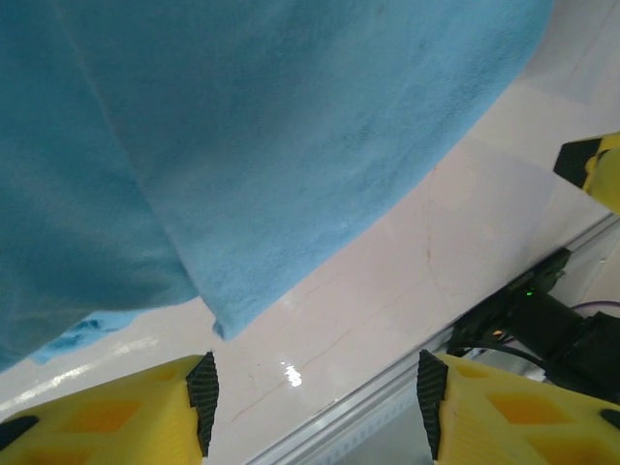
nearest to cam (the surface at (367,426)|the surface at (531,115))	surface at (531,115)
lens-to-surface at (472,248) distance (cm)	30.8
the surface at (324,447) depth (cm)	35.8
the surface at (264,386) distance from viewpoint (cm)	24.3
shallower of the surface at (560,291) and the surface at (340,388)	surface at (340,388)
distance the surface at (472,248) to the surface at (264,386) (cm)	19.3
